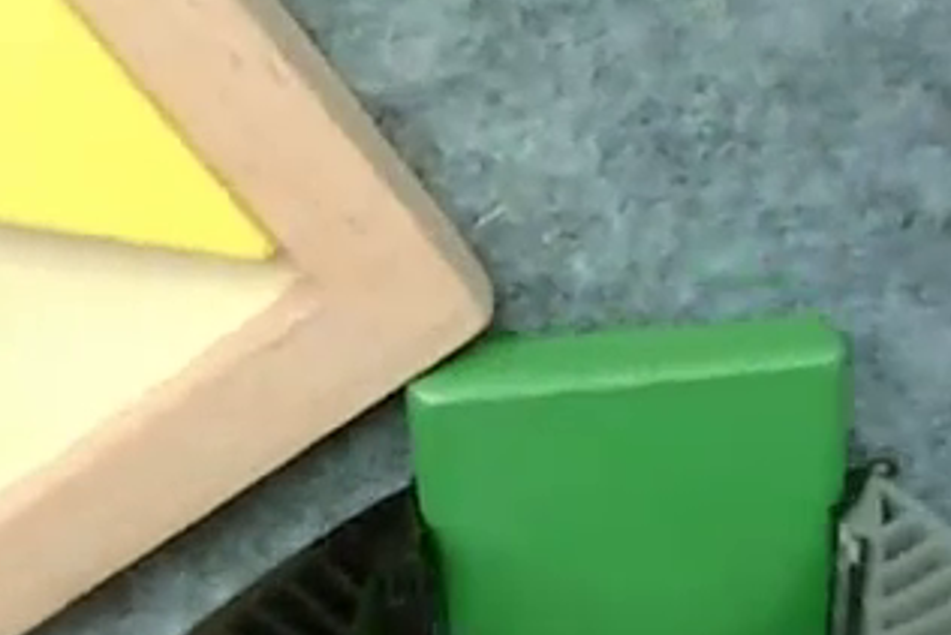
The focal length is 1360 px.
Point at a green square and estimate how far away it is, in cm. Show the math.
Location: (627, 489)
Edges: (433, 530), (835, 502)
Size in the image = √((835 - 433)² + (530 - 502)²) = 403 px
True size ≈ 3.3 cm
Distance from the camera = focal length · true size / size in the image = 1360 · 3.3 / 403 = 11.1 cm
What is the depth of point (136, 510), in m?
0.113
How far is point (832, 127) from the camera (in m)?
0.105
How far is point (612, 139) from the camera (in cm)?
10.6
